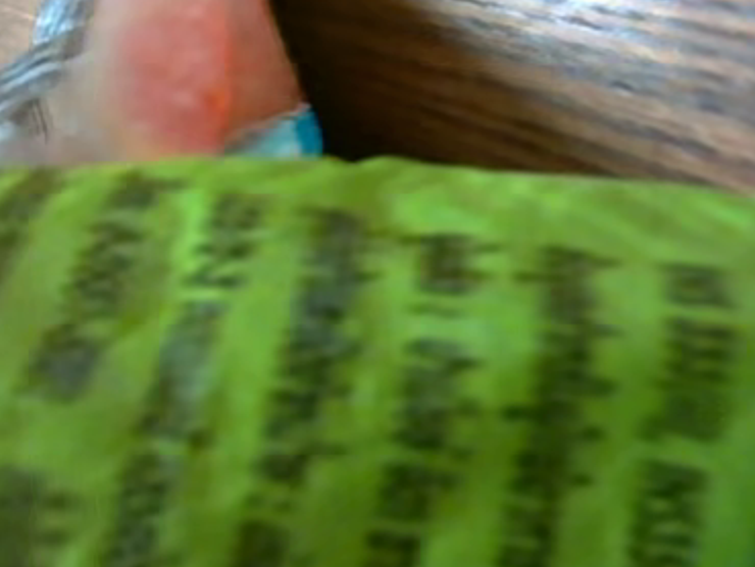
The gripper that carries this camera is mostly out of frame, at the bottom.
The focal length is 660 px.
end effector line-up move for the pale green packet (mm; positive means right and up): [+2, +45]
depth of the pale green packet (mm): 46
